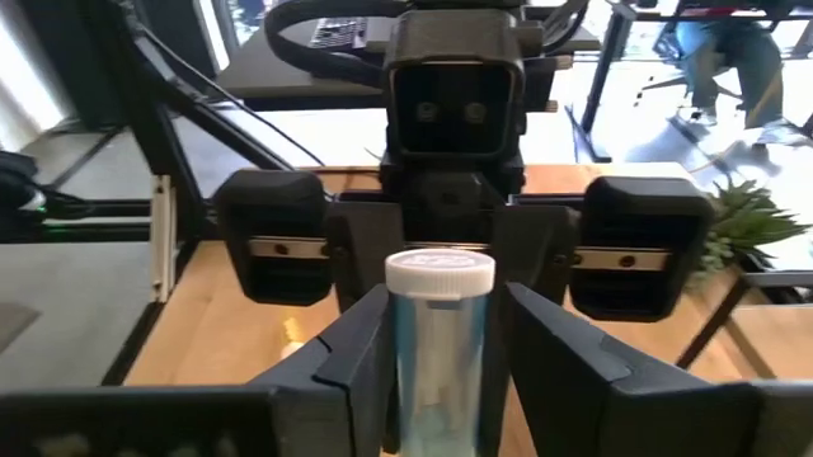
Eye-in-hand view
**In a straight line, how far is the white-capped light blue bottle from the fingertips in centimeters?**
Around 2.1 centimetres

